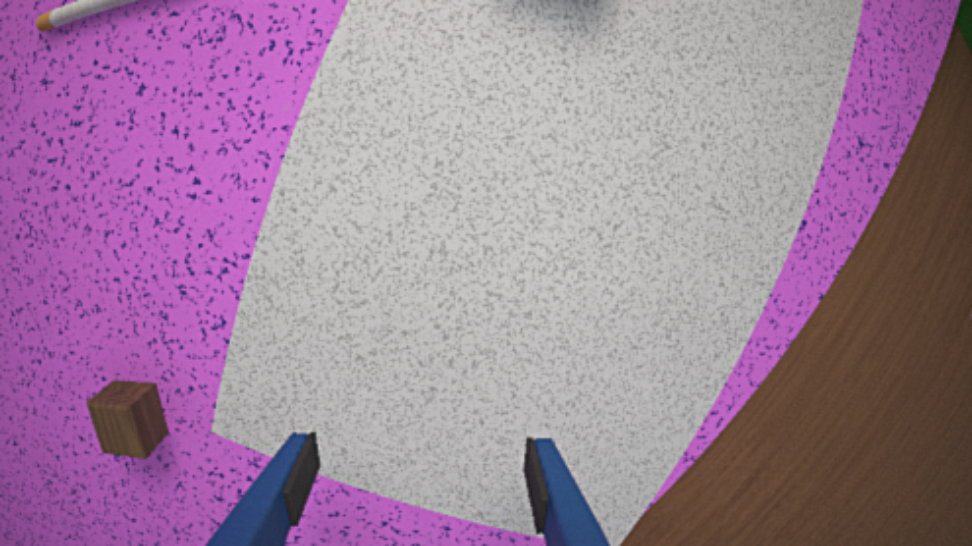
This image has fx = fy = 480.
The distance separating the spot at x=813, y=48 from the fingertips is 259 millimetres.
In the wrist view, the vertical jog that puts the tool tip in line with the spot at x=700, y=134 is 111 millimetres up.
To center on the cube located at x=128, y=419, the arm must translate left.
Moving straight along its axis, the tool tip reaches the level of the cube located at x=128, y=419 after 17 millimetres.
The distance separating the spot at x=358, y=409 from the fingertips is 59 millimetres.
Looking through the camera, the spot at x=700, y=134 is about 180 millimetres away.
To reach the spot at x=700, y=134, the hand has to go right.
